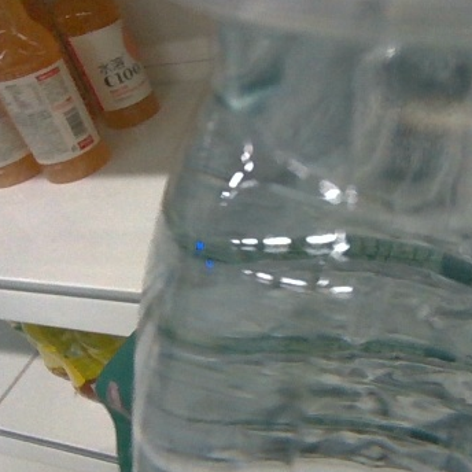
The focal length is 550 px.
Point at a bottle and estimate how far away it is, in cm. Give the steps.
Position in the image: (87, 13)
Endpoints: (65, 37), (119, 12)
Size in pixels = √((119 − 65)² + (37 − 12)²) = 60 px
Real size ≈ 5.7 cm
Depth = focal length × real size / size in pixels = 550 × 5.7 / 60 = 52.2 cm
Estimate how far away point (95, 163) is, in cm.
52.7
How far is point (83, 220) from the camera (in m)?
0.469
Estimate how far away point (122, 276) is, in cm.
39.1
